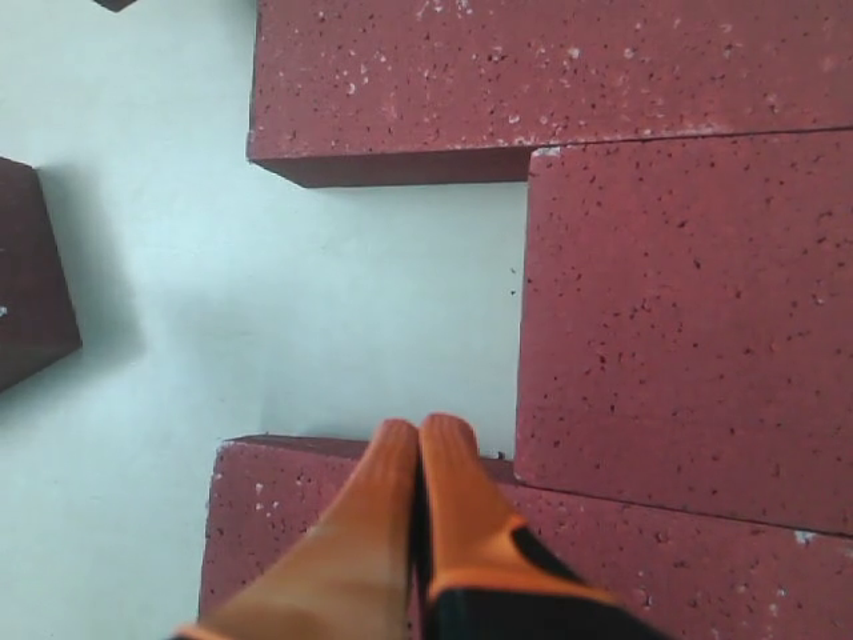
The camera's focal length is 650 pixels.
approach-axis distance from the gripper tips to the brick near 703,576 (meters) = 0.055
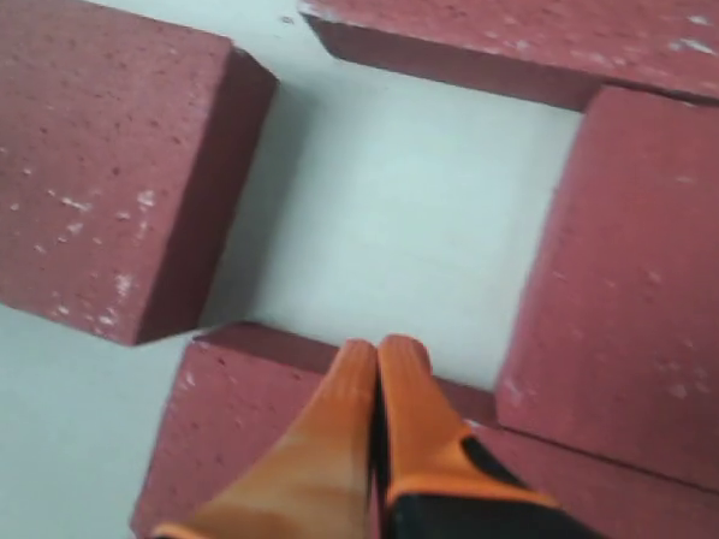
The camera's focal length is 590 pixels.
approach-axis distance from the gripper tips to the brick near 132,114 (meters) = 0.122
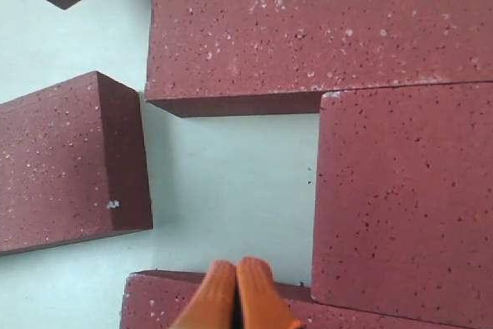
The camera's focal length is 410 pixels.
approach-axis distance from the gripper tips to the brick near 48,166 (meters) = 0.177
